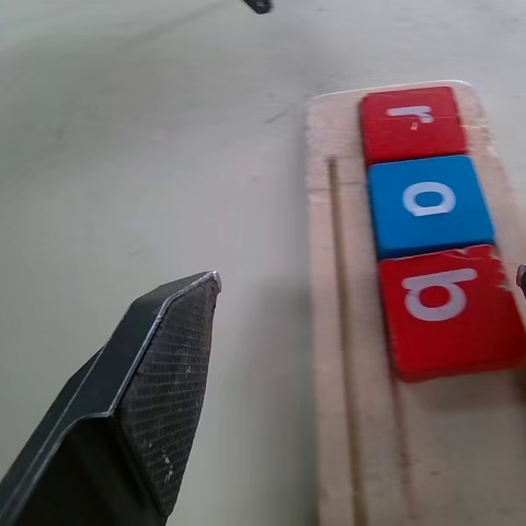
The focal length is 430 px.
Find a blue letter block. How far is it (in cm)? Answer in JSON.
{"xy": [427, 203], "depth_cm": 12.3}
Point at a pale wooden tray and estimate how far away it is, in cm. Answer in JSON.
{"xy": [479, 448], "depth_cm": 9.8}
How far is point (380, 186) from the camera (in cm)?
12.9
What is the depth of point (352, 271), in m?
0.124
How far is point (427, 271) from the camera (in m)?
0.112
